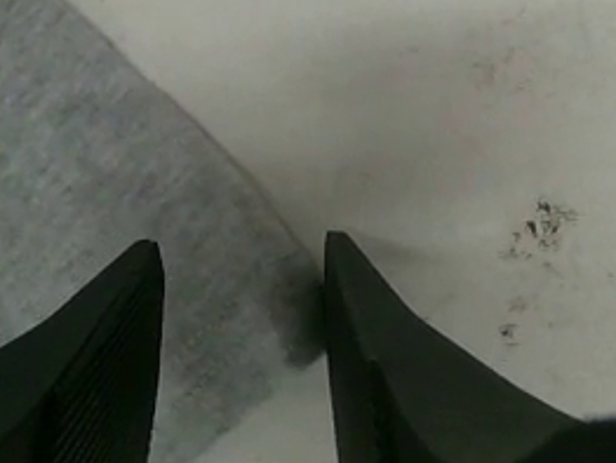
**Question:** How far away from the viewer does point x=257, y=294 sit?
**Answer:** 0.156 meters

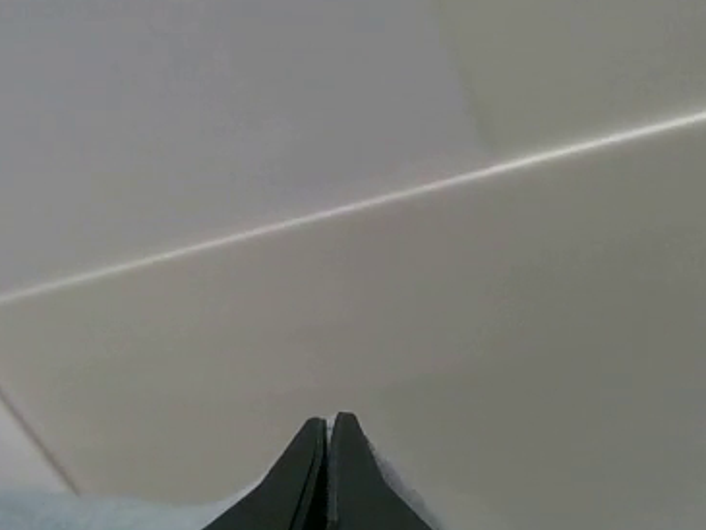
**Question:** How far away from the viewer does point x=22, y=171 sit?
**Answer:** 0.674 meters

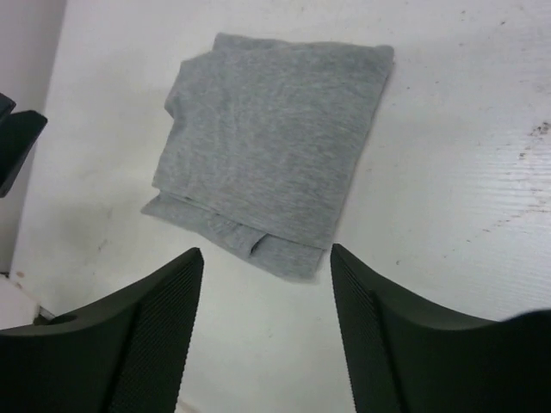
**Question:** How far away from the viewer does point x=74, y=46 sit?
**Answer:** 0.573 meters

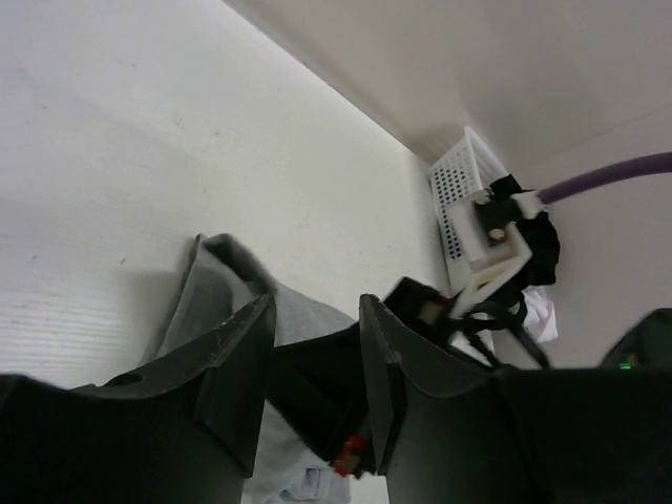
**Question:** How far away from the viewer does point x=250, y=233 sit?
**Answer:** 0.406 meters

